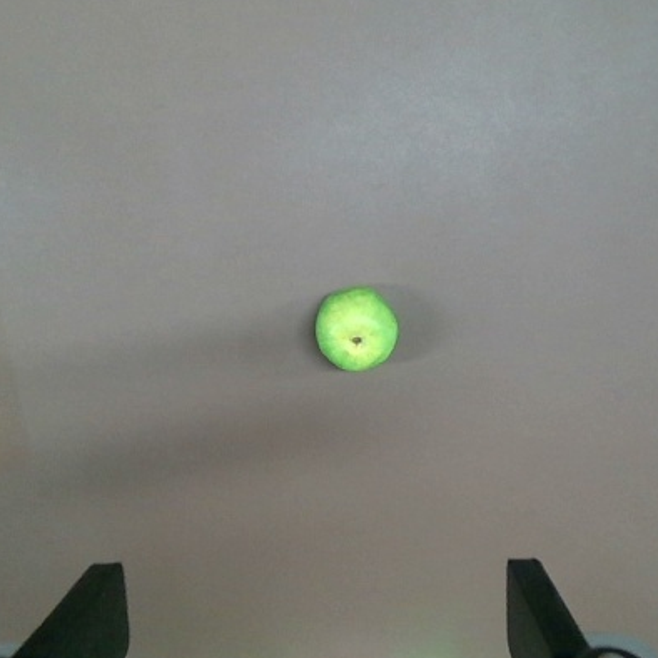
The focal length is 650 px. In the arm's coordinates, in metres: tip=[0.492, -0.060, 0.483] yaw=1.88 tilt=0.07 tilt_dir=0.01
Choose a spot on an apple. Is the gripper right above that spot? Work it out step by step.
Apple: pixel (356, 329)
Where the gripper would land: (351, 319)
Gap right in the picture ≈ 0.005 m
Gap up in the picture ≈ -0.009 m
Picture right, in the arm's axes = (cos(yaw), sin(yaw)) = (cos(1.88), sin(1.88)) = (-0.304, 0.953)
Picture up, in the arm's axes = (-sin(yaw), cos(yaw)) = (-0.953, -0.304)
Move = gap right × picture right + gap up × picture up = 0.005 × (-0.304, 0.953) + (-0.009) × (-0.953, -0.304) = (0.007, 0.008) m
New position = tip + move = (0.492, -0.060) + (0.007, 0.008) = (0.499, -0.052) m
Length of the move = √(0.007² + 0.008²) = 0.011 m
Lined up (within 0.02 m)? 0.011 < 0.02, so yes
